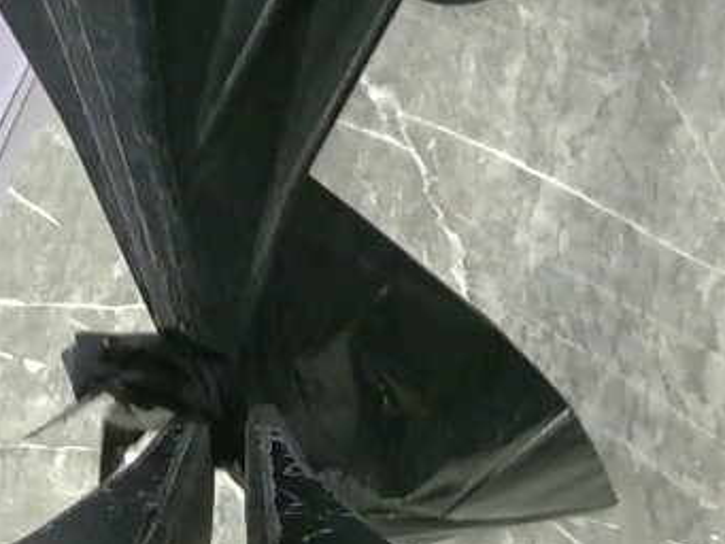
Checking the surface at column 264, row 434 against the surface at column 558, row 15, the one with less depth is the surface at column 264, row 434.
The Euclidean distance from the surface at column 249, row 79 to the surface at column 56, row 3 measures 3.3 centimeters.
Looking at the surface at column 56, row 3 and the surface at column 288, row 5, what sits nearer the lens is the surface at column 56, row 3.
The distance separating the surface at column 547, row 134 and the surface at column 58, row 349 is roughly 34.3 centimeters.
The depth of the surface at column 547, row 134 is 51.5 centimeters.
The estimated depth of the surface at column 58, row 349 from the camera is 54.6 centimeters.
The distance from the camera to the surface at column 249, row 79 is 13.6 centimeters.
